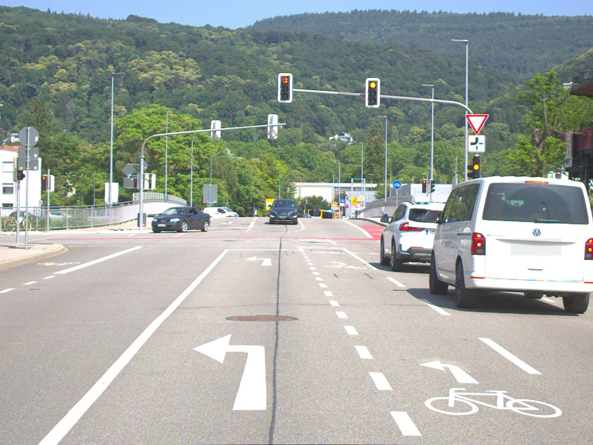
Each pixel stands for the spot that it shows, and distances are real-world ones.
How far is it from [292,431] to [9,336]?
6282 millimetres

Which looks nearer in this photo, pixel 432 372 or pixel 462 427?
pixel 462 427

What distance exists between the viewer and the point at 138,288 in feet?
68.3

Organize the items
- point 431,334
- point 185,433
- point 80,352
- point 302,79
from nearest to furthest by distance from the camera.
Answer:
1. point 185,433
2. point 80,352
3. point 431,334
4. point 302,79

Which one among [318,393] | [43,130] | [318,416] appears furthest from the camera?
[43,130]

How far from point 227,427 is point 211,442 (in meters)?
0.61

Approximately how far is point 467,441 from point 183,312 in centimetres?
873

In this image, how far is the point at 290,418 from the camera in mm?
8786

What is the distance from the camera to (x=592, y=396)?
10.1 meters

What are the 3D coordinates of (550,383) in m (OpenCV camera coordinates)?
(2.17, 1.37, 10.88)

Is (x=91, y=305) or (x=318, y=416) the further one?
(x=91, y=305)

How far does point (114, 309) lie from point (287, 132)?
173 ft

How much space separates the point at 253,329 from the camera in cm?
1440

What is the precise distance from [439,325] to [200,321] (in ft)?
9.52

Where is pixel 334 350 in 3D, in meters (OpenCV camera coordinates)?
(0.37, 1.25, 12.54)

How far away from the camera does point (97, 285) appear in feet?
71.1

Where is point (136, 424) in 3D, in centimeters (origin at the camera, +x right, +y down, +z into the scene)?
(-107, 135, 853)

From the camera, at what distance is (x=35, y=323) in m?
15.3

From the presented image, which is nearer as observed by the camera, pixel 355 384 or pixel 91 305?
pixel 355 384

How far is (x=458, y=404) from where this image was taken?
956 cm

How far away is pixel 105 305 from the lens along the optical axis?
17.7 metres

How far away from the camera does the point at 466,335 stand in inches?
576

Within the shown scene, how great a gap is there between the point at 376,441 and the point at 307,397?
5.88ft
